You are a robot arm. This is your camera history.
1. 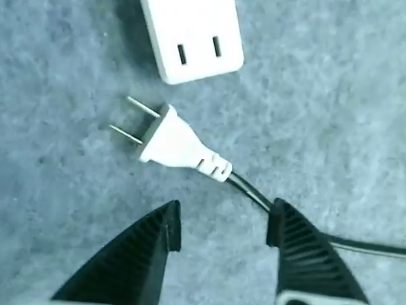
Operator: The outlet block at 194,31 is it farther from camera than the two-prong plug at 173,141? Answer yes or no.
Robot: No.
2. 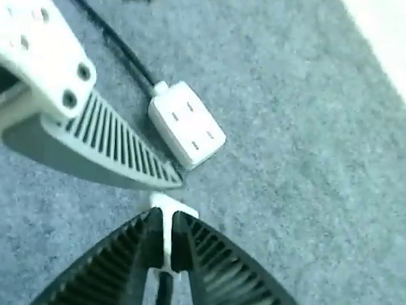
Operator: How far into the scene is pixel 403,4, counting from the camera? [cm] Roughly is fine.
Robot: 32 centimetres.
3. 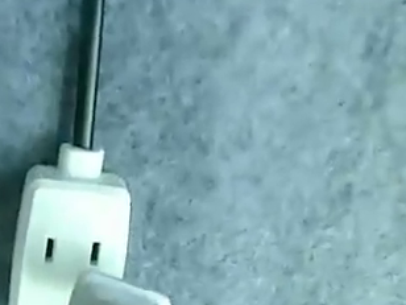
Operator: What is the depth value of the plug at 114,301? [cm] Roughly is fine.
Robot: 13 centimetres.
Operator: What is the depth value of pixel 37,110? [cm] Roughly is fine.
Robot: 16 centimetres.
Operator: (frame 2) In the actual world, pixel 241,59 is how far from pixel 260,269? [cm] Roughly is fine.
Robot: 20 centimetres.
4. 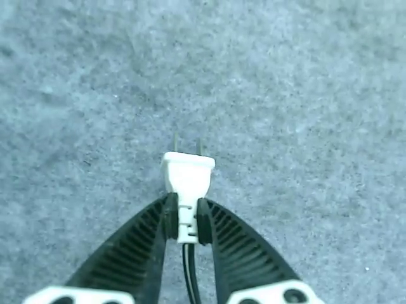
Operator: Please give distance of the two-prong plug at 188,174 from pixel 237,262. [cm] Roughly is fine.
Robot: 5 centimetres.
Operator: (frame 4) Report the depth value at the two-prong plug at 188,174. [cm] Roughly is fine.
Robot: 13 centimetres.
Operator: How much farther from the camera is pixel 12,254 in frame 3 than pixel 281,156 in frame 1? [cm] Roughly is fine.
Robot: 3 centimetres.
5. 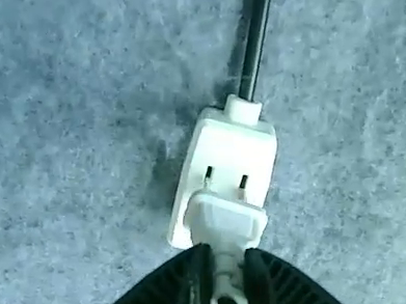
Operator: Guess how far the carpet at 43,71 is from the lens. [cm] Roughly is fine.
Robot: 17 centimetres.
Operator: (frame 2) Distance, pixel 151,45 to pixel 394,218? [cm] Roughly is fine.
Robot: 21 centimetres.
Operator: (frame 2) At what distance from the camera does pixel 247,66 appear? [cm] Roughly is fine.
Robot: 27 centimetres.
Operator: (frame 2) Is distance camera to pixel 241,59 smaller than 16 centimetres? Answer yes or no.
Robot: No.
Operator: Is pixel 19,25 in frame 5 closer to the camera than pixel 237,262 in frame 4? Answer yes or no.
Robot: No.
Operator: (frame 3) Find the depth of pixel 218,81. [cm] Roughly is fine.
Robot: 17 centimetres.
